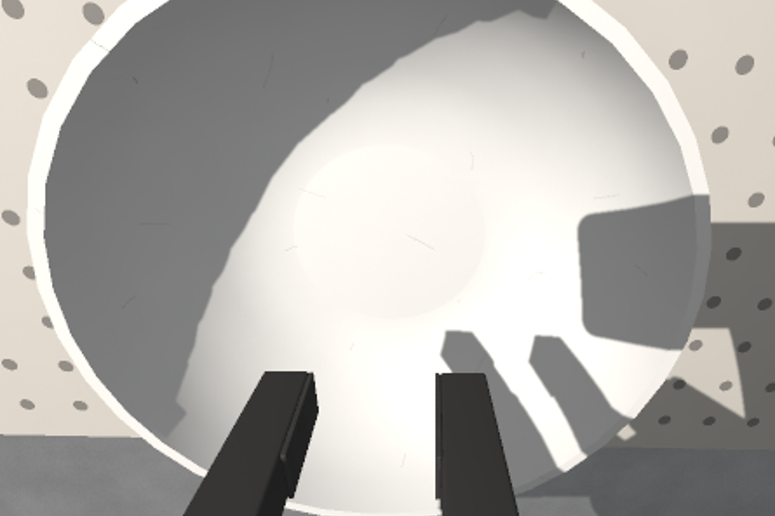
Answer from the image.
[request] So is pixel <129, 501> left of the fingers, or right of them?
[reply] left
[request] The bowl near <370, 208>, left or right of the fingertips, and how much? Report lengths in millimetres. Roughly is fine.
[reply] 8 to the left
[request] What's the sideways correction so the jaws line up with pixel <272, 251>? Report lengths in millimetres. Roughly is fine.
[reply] 37 to the left
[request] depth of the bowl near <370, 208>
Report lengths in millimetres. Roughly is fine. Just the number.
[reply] 135
